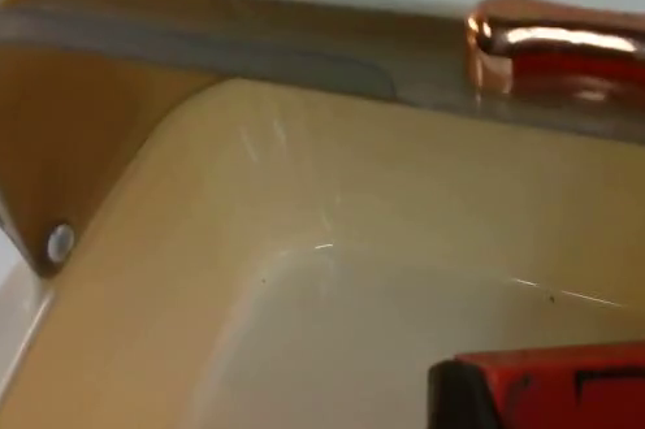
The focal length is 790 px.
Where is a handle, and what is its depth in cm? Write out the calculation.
Location: (531, 46)
Edge pixels: (599, 100), (611, 12)
Apparent span = √((611 − 599)² + (100 − 12)²) = 89 px
Real span ≈ 1.5 cm
Distance from the camera = focal length × real span / apparent span = 790 × 1.5 / 89 = 13.3 cm
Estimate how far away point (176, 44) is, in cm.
16.5
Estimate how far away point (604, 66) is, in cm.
13.5
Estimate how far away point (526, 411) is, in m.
0.105
